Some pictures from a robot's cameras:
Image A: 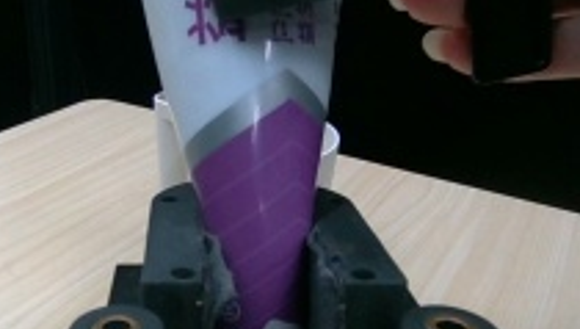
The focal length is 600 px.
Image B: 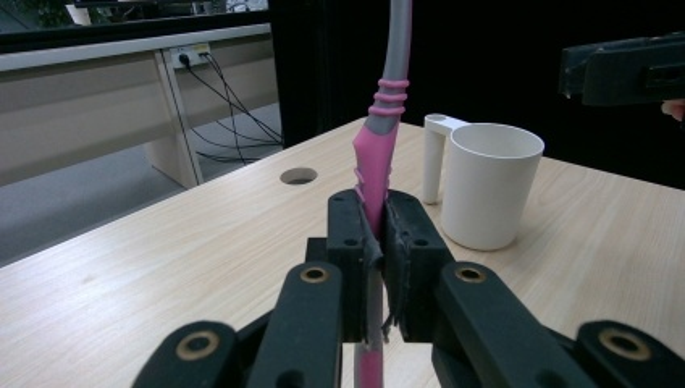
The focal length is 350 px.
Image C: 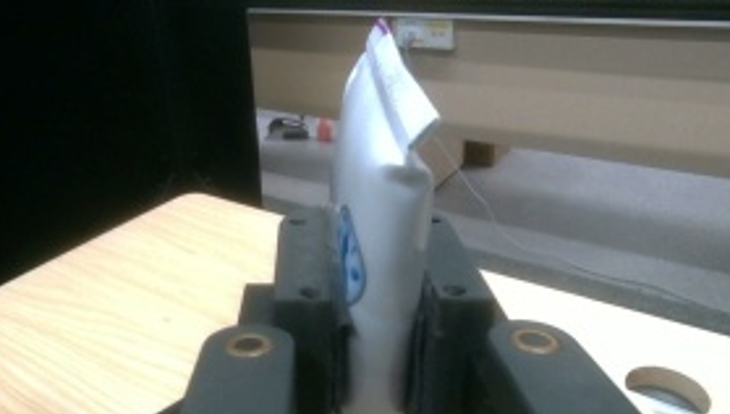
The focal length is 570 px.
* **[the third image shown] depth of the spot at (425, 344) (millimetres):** 80
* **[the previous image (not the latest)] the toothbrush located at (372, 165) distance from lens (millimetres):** 95
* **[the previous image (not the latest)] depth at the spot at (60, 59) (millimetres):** 1122
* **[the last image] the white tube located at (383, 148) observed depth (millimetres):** 75
